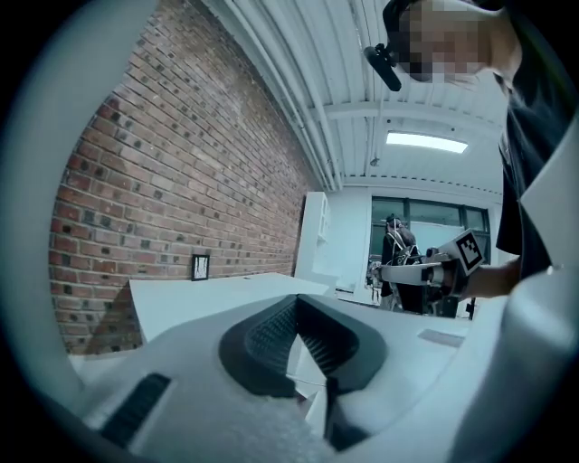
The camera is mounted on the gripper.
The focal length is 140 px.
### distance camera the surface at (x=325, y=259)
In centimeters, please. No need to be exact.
262

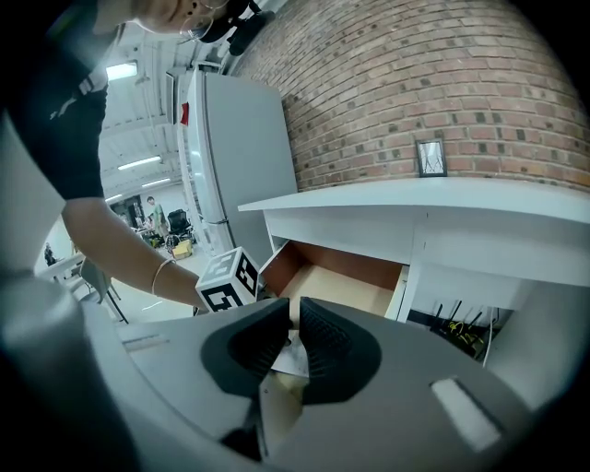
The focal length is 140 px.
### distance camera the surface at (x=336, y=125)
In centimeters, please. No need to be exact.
63

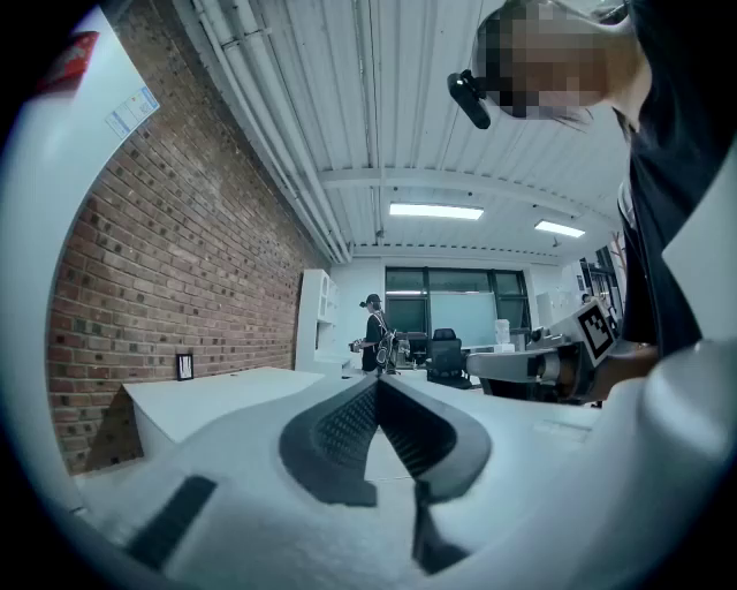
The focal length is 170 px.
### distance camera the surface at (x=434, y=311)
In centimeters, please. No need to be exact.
352

